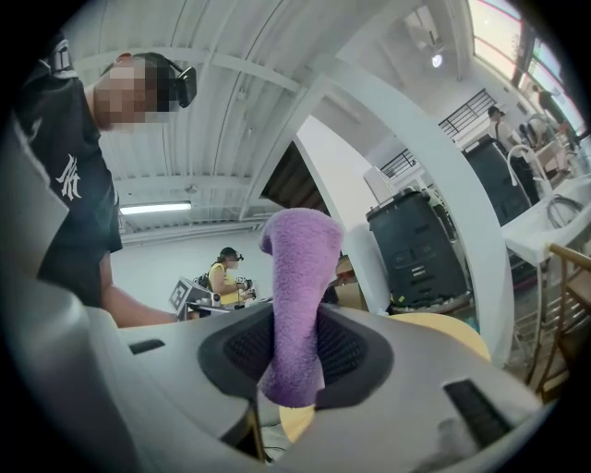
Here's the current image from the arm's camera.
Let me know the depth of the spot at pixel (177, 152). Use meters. 1.28 metres
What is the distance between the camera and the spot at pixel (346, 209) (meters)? 1.32 metres
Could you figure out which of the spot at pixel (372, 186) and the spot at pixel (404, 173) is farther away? the spot at pixel (404, 173)
